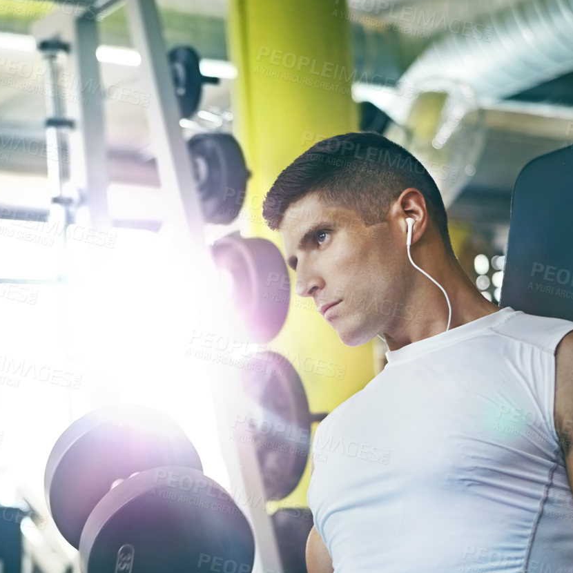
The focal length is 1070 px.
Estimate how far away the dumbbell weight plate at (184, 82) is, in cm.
330.9
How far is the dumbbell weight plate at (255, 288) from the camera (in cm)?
309.0
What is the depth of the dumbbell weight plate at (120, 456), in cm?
168.9
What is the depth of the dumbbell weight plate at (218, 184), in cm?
319.3
